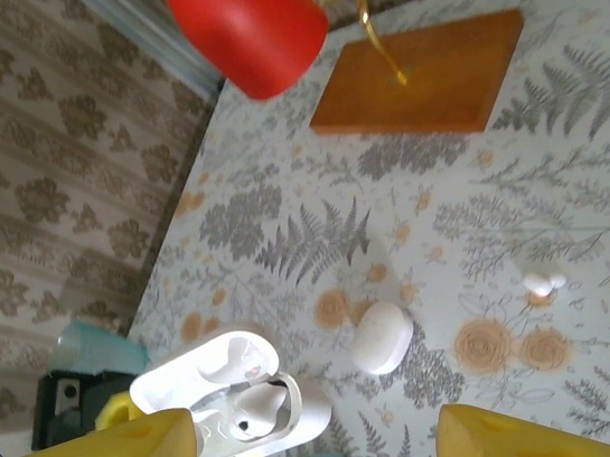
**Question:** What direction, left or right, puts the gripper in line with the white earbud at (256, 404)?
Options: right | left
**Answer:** left

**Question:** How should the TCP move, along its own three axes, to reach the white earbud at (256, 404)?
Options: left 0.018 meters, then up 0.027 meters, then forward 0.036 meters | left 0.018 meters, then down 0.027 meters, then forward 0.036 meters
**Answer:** left 0.018 meters, then down 0.027 meters, then forward 0.036 meters

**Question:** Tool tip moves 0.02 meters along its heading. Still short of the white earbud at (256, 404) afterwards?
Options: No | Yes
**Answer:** Yes

